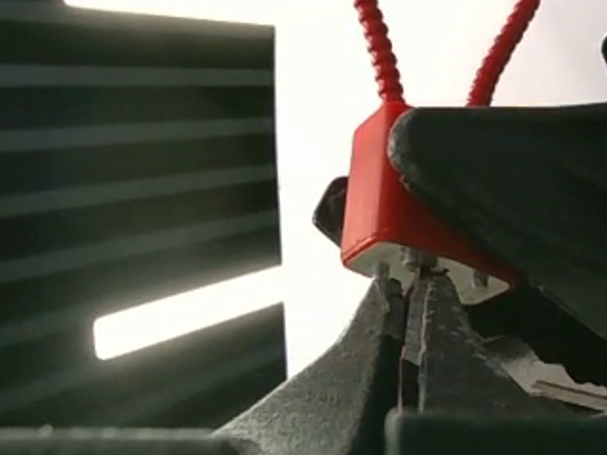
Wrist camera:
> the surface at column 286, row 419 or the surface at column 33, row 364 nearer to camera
Between the surface at column 286, row 419 and the surface at column 33, row 364, the lens is nearest to the surface at column 286, row 419.
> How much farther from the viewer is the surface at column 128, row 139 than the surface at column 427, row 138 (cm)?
Behind the surface at column 427, row 138, at a greater camera distance, sits the surface at column 128, row 139, by 203.3 centimeters.
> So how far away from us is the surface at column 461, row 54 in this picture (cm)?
The depth at the surface at column 461, row 54 is 85.0 centimeters.
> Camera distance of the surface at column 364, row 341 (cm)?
The surface at column 364, row 341 sits 10.9 centimeters from the camera.
